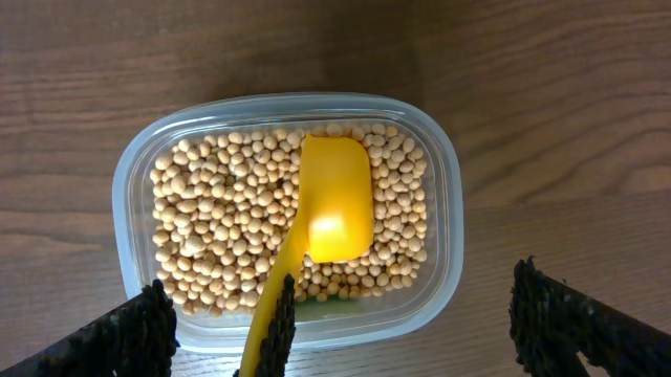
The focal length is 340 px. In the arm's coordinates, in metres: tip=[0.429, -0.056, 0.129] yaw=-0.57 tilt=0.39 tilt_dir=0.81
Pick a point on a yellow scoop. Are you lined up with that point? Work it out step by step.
Yellow scoop: at (329, 234)
Spot straight below the gripper: (322, 255)
Gap right in the picture ~ 0.003 m
Gap up in the picture ~ 0.010 m
Picture right, in the arm's axes = (cos(yaw), sin(yaw)) = (cos(-0.57), sin(-0.57)) = (0.842, -0.540)
Picture up, in the arm's axes = (-sin(yaw), cos(yaw)) = (0.540, 0.842)
Move = gap right * picture right + gap up * picture up = 0.003 * (0.842, -0.540) + 0.010 * (0.540, 0.842) = (0.008, 0.007) m
Goal = tip + move = (0.429, -0.056) + (0.008, 0.007) = (0.437, -0.049) m
Length of the move = sqrt(0.008**2 + 0.007**2) = 0.011 m
Lined up (within 0.02 m)? 0.011 < 0.02, so yes
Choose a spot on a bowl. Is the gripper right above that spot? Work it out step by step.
Bowl: at (337, 324)
Spot straight below the gripper: (322, 255)
Gap right in the picture ~ 0.007 m
Gap up in the picture ~ -0.037 m
Picture right, in the arm's axes = (cos(yaw), sin(yaw)) = (cos(-0.57), sin(-0.57)) = (0.842, -0.540)
Picture up, in the arm's axes = (-sin(yaw), cos(yaw)) = (0.540, 0.842)
Move = gap right * picture right + gap up * picture up = 0.007 * (0.842, -0.540) + (-0.037) * (0.540, 0.842) = (-0.014, -0.035) m
Goal = tip + move = (0.429, -0.056) + (-0.014, -0.035) = (0.415, -0.091) m
Length of the move = sqrt((-0.014)**2 + (-0.035)**2) = 0.038 m
Lined up (within 0.02 m)? 0.038 >= 0.02, so no
